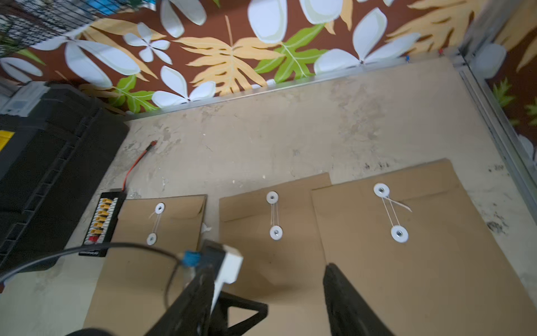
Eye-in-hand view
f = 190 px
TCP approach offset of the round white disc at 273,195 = 10 in
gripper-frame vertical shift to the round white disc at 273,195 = down by 5 in
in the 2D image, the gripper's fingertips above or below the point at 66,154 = below
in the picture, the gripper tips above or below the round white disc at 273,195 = below
